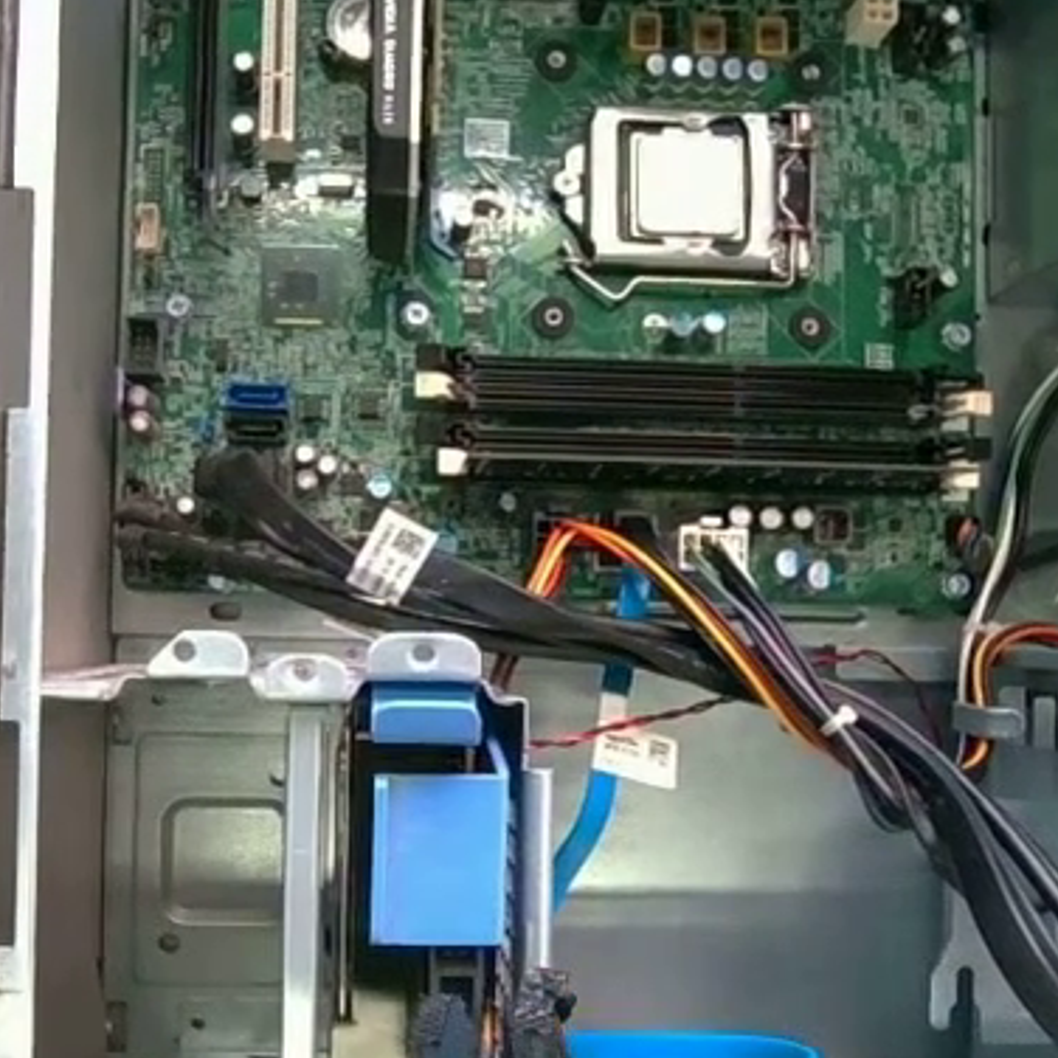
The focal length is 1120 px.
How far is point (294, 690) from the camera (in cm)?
16.9
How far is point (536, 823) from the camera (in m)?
0.18
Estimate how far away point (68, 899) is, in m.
0.28
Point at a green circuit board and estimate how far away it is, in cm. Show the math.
Pixel: (260, 285)
Edges: (129, 256), (975, 267)
Apparent size = sqrt((975 - 129)^2 + (267 - 256)^2) = 846 px
Actual size: about 24.4 cm
Distance from the camera = focal length * actual size / apparent size = 1120 * 24.4 / 846 = 32.3 cm
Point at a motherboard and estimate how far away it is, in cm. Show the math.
Pixel: (527, 223)
Edges: (125, 267), (974, 267)
Apparent size = 974 - 125 = 849 px
Actual size: about 24.5 cm
Distance from the camera = focal length * actual size / apparent size = 1120 * 24.5 / 849 = 32.3 cm
